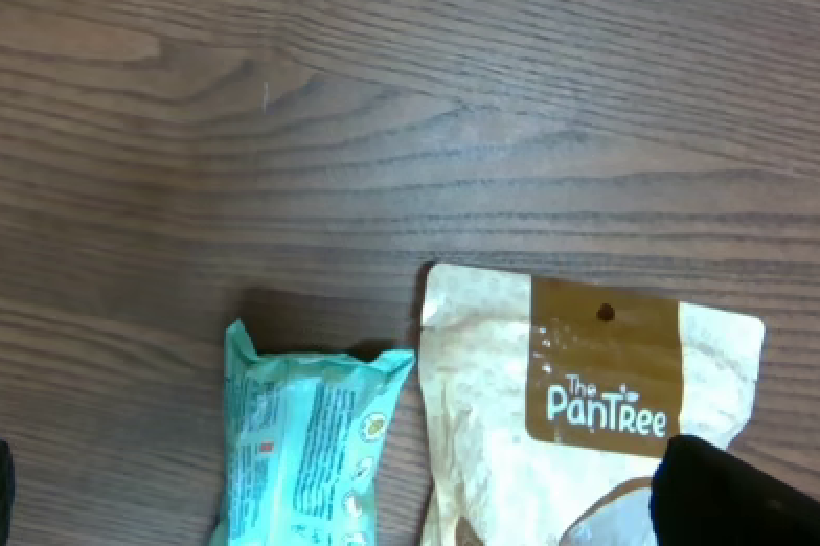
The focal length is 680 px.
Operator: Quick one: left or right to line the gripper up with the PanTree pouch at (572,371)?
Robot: right
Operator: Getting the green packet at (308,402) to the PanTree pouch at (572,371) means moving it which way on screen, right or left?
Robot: right
